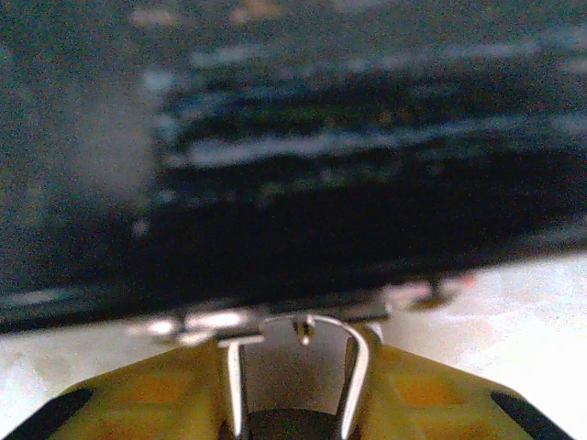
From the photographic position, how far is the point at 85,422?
0.183 ft

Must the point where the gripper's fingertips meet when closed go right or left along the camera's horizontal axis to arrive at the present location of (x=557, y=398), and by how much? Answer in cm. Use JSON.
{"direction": "right", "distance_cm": 7.5}

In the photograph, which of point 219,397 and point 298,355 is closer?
point 219,397

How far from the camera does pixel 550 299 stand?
0.103 m

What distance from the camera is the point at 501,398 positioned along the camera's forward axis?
0.063 m

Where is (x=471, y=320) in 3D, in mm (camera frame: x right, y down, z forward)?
(53, 28, 102)

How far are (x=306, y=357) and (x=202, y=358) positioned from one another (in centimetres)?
3.3

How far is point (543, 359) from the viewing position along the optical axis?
0.332ft

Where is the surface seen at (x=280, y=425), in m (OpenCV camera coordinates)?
(-0.002, 0.044, 0.078)

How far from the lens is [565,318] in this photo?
103 millimetres

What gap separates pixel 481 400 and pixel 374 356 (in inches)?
0.89

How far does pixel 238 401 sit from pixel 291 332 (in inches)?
1.05

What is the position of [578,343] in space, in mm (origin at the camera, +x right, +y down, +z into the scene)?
(83, 34, 102)

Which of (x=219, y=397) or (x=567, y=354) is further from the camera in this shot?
(x=567, y=354)

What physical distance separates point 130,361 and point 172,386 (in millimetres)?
32

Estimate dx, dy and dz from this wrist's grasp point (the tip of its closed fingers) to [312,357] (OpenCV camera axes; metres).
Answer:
(0.006, 0.003, 0.006)

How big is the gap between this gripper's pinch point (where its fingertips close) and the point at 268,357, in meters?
0.008

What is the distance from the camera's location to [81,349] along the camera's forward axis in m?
0.098

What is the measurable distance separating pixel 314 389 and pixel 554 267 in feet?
0.257

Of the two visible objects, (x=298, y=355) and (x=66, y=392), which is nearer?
(x=66, y=392)

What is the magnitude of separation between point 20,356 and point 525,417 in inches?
4.64

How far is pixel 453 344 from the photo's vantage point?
101mm

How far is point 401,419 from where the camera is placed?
0.057 metres

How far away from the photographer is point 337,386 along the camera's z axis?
0.323 ft
